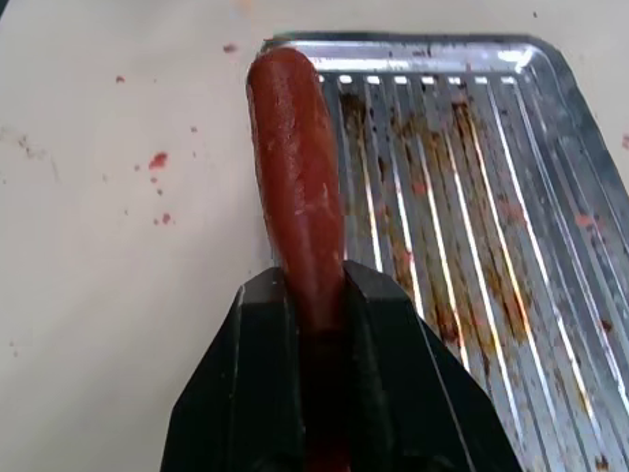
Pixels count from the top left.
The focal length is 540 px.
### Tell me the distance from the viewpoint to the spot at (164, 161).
22.7 centimeters

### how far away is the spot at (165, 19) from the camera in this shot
26.6 centimeters

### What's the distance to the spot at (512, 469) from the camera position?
5.9 centimeters

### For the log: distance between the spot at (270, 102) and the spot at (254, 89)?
0.8 centimeters

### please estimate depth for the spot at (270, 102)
10.0 centimeters

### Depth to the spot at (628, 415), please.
18.6 centimeters

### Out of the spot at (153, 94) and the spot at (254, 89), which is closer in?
The spot at (254, 89)

